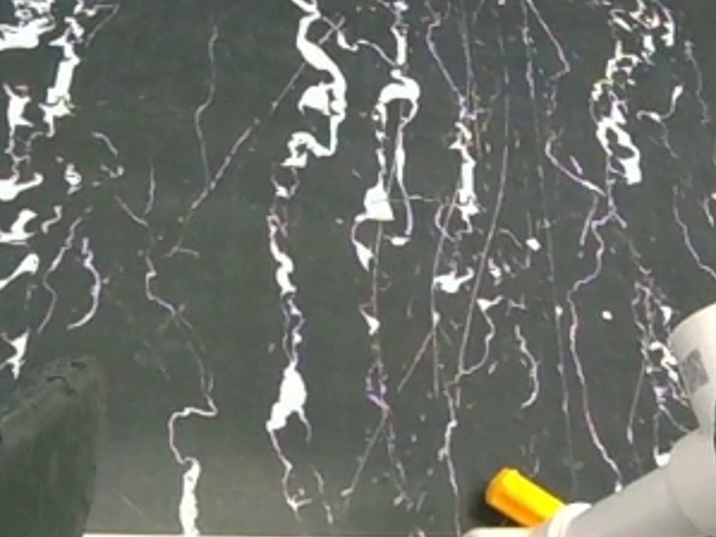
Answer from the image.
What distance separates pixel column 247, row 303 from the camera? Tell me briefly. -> It's roughly 16.7 inches from the lens.
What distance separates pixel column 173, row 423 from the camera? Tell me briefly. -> It's roughly 15.2 inches from the lens.
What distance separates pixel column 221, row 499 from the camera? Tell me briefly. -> It's roughly 14.9 inches from the lens.
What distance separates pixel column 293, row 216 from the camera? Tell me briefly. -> It's roughly 17.9 inches from the lens.
